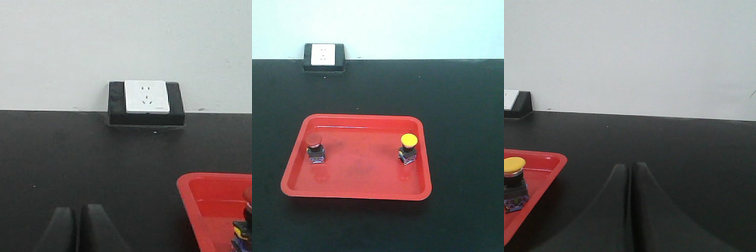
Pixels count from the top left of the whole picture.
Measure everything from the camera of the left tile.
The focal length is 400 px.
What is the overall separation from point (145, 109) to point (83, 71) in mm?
162

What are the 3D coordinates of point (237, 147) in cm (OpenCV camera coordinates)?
(19.0, 3.7, 72.0)

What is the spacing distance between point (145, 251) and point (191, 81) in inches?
20.91

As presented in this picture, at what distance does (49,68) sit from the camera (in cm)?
84.5

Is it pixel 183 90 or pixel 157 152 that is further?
pixel 183 90

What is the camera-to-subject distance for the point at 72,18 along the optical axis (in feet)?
2.671

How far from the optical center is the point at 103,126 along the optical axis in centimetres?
78.9

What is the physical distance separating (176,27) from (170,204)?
447mm

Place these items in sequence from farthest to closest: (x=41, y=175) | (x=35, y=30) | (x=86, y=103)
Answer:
(x=86, y=103), (x=35, y=30), (x=41, y=175)

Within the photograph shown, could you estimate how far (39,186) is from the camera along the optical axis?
1.776 feet

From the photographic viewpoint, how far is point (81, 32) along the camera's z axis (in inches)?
32.50

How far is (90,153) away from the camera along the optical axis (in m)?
0.658

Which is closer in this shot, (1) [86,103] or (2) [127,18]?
(2) [127,18]

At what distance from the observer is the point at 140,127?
0.798 m

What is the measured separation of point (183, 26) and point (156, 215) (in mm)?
478

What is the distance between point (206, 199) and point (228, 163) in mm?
152

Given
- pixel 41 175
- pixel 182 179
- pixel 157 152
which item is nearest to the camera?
pixel 182 179

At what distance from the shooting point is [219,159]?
0.668 metres

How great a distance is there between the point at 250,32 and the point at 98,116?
13.86 inches

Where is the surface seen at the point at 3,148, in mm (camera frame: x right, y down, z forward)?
(-206, 38, 661)

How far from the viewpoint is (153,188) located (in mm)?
554

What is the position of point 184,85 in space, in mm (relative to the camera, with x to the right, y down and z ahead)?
(125, -87, 883)

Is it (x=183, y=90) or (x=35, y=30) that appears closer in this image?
(x=35, y=30)
